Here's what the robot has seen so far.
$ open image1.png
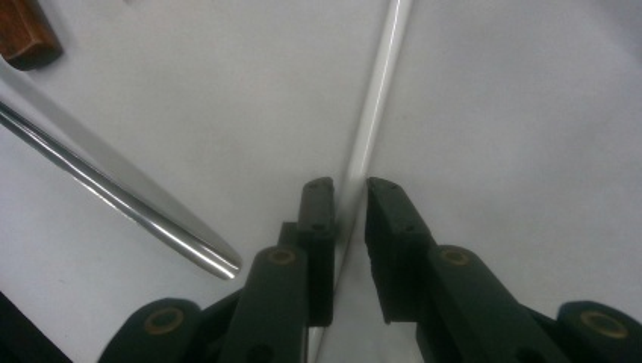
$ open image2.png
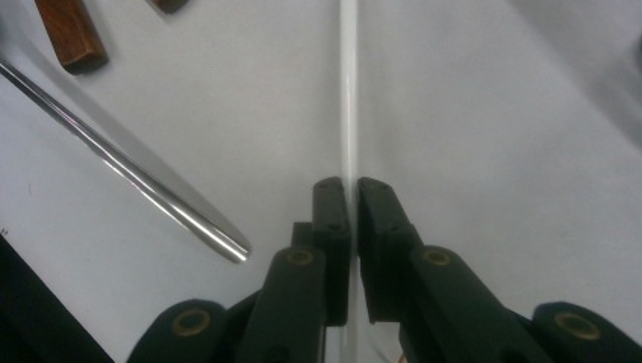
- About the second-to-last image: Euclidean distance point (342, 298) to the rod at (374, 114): 2.6 inches
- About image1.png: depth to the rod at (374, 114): 4.4 inches
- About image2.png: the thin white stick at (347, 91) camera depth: 5.2 inches
